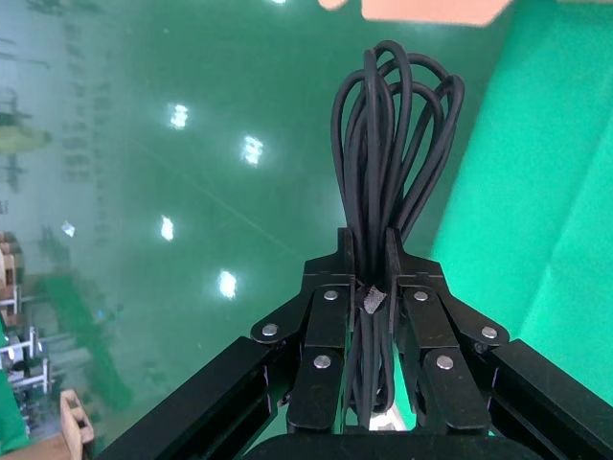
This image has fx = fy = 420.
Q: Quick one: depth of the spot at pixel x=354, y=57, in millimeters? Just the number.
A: 490
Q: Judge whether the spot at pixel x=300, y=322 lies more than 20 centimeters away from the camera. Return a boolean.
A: False
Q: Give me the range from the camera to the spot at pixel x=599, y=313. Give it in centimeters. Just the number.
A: 33.5
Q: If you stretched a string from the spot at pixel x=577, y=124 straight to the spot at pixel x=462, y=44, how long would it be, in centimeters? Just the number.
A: 13.6
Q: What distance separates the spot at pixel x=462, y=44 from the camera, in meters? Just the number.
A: 0.397
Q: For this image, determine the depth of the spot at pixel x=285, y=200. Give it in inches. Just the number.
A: 24.1
